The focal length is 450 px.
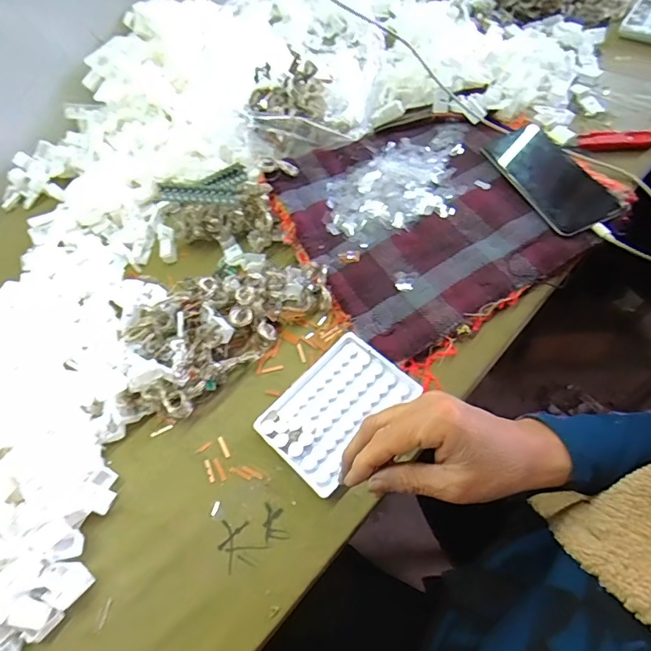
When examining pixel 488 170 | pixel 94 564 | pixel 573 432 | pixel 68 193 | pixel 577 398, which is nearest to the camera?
pixel 573 432

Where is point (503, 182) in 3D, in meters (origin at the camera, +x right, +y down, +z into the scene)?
(0.202, -0.163, 0.515)

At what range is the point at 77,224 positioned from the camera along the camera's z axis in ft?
1.845

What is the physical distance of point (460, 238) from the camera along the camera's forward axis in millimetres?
485

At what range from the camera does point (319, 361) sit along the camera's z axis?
0.442 metres

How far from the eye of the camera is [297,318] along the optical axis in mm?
475

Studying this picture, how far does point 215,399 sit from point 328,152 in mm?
330

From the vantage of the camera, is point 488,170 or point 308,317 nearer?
point 308,317

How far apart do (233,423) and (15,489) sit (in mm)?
185

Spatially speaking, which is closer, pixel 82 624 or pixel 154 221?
pixel 82 624

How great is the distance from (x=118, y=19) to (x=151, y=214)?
1.003ft

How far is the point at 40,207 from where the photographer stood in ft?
2.060

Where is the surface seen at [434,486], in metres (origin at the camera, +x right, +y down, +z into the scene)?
(0.070, 0.103, 0.288)

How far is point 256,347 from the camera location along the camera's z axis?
461 millimetres

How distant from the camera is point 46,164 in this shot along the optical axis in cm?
62.9

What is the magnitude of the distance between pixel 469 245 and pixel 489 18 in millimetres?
493

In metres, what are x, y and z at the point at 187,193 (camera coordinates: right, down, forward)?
(-0.155, -0.149, 0.508)

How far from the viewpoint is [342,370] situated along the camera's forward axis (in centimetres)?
43.3

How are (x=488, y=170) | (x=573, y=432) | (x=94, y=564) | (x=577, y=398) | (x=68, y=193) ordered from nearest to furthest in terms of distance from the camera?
(x=573, y=432), (x=94, y=564), (x=488, y=170), (x=68, y=193), (x=577, y=398)

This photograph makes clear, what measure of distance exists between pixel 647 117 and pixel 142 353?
0.674m

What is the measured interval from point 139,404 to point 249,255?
201mm

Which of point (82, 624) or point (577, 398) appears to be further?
point (577, 398)

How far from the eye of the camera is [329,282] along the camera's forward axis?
0.476m
